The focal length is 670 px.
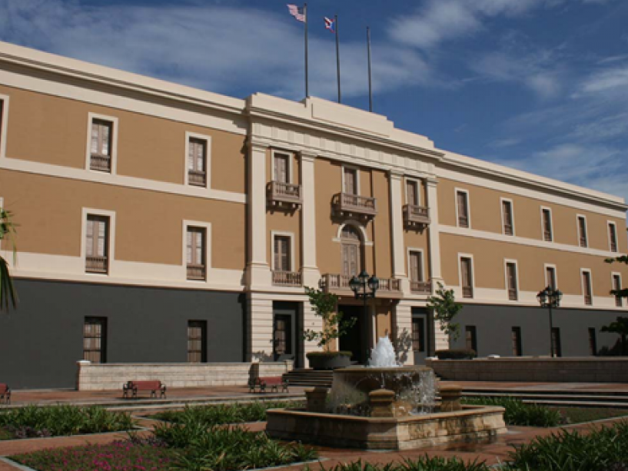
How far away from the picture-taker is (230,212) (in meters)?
29.1

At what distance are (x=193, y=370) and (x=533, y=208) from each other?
2720 cm

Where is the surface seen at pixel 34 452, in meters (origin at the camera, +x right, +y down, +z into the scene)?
(-4.14, 3.22, 9.71)

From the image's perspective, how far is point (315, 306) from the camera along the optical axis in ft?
98.5

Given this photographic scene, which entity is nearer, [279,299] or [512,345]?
[279,299]

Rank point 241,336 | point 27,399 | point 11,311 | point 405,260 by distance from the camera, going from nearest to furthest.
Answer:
point 27,399 → point 11,311 → point 241,336 → point 405,260

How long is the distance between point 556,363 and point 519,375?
6.03ft

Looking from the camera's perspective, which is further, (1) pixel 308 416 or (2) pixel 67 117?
(2) pixel 67 117

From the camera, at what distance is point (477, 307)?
38.2 metres

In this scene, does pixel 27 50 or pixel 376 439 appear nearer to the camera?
pixel 376 439

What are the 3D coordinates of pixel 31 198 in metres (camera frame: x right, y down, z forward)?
(-10.29, -1.34, 23.78)

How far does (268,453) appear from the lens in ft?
30.0

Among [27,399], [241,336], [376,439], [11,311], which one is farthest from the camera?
[241,336]

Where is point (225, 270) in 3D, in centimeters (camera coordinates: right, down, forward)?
(-382, 152, 2859)

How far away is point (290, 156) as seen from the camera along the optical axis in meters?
31.3

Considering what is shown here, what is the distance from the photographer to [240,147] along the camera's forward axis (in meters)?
29.9

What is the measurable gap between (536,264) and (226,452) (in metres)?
37.0

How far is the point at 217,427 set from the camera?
10.6 meters

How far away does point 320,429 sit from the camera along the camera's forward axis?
36.4ft

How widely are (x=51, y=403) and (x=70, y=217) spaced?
8909mm

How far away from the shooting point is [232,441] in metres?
9.61

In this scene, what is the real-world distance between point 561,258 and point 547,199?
4014 mm

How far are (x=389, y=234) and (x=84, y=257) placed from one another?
16.0 m
